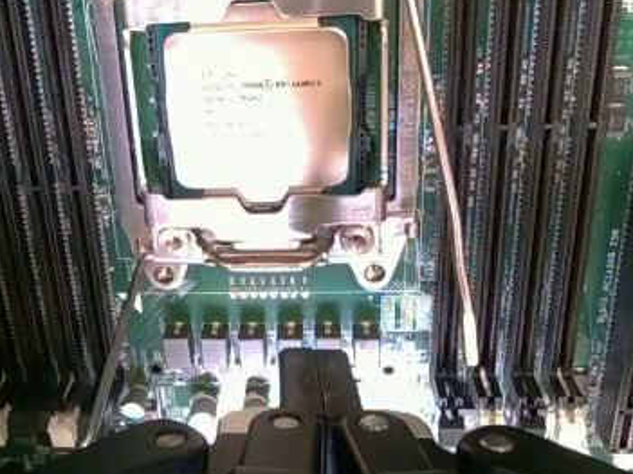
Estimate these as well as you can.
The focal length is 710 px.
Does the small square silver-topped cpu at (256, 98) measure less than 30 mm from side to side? No.
